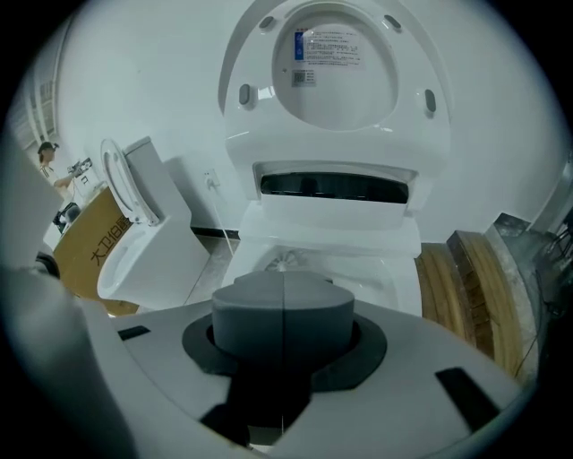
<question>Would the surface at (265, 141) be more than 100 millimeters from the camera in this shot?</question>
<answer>yes</answer>
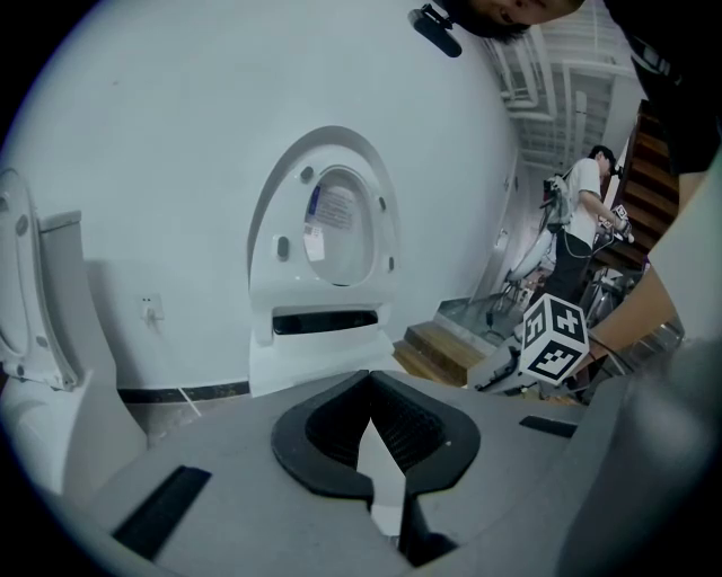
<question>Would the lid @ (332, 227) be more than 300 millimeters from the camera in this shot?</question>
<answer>yes</answer>
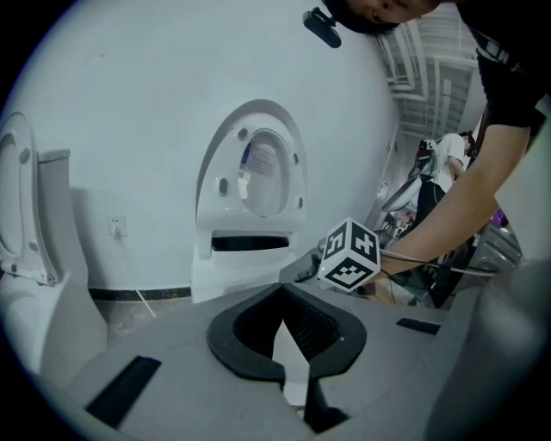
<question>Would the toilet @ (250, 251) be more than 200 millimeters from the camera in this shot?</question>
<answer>yes</answer>
